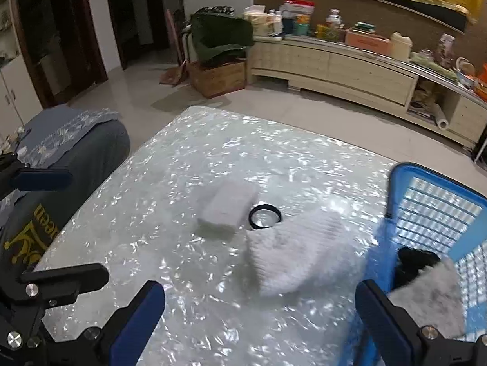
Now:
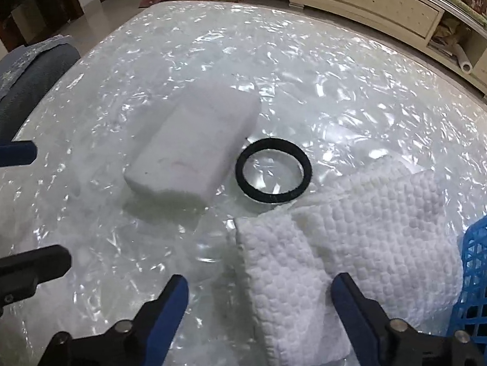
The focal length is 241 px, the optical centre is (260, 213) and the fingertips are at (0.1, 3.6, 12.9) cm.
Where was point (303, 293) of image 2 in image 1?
[274, 258]
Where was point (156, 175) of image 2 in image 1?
[213, 218]
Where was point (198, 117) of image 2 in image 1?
[231, 194]
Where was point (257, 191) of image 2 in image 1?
[258, 226]
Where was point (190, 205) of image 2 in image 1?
[228, 231]
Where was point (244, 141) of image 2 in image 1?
[252, 205]
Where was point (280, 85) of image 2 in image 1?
[270, 176]
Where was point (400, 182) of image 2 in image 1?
[319, 216]
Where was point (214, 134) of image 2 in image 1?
[238, 202]
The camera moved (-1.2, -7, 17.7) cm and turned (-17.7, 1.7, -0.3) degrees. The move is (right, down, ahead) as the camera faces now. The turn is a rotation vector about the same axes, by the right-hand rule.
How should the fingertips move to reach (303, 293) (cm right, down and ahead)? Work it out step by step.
In image 1: (274, 258)
Lens distortion: small
Without the rotation = (274, 258) rotated by (17.7, -1.7, 0.3) degrees = (267, 183)
Shift in y = 183 − 293 = -110 px
Pixels from centre = 183 − 213 = -30 px
Depth = (focal length × move down − pixels from centre × move ahead) ÷ shift = (241 × (-7) − (-30) × 17.7) ÷ (-110) = (-1687 − (-531)) ÷ (-110) = -1156 ÷ (-110) = 10.5 cm
Right of the camera ≈ 2.0 cm
Down from the camera ≈ 3.7 cm
Offset = (right, down, depth) − fingertips = (2.0, 3.7, 10.5) − (0.1, 3.6, 12.9) = (1.9, 0.1, -2.4) cm
Between the fingers? yes
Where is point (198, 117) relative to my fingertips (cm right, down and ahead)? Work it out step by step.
In image 1: (231, 194)
Lens distortion: too large to triangulate
Depth by eye ≈ 14.6 cm
Right of the camera ≈ -4.1 cm
Down from the camera ≈ -6.3 cm
Offset = (right, down, depth) − fingertips = (-4.1, -6.3, 14.6) − (0.1, 3.6, 12.9) = (-4.2, -9.9, 1.7) cm
Between the fingers? no
